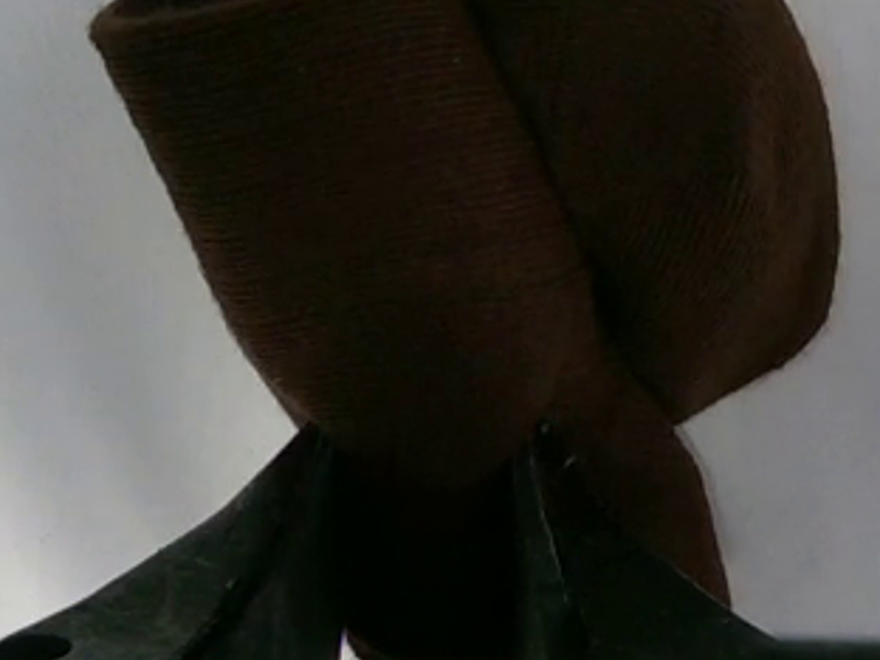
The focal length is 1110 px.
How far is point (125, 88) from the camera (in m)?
0.128
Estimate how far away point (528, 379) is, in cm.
12.8
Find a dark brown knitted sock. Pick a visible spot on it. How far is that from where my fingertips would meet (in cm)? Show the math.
Where the fingertips would meet: at (429, 440), depth ~ 14.9 cm
Dark brown knitted sock: at (480, 111), depth ~ 12.2 cm
Ahead = object depth - fingertip depth = 12.2 - 14.9 = -2.7 cm
Right of the fingertips ~ 0.7 cm
Down from the fingertips ~ -3.9 cm
Distance = sqrt(ahead**2 + right**2 + down**2) = sqrt((-2.7)**2 + 0.7**2 + (-3.9)**2) = 4.8 cm
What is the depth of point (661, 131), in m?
0.124
